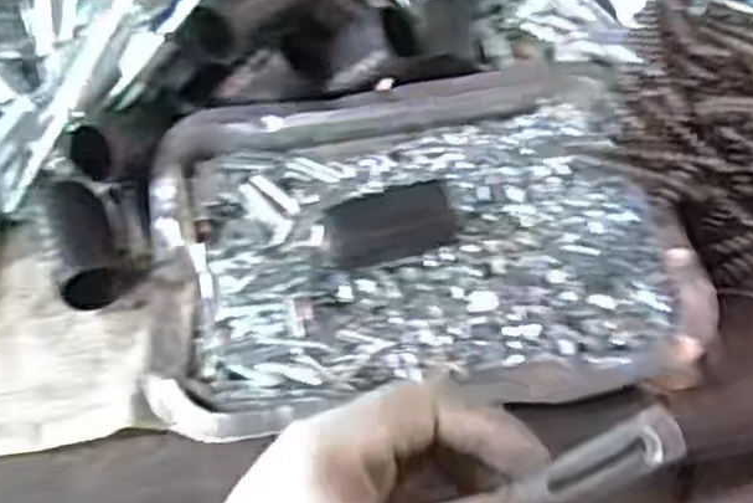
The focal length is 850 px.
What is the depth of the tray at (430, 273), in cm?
42.4
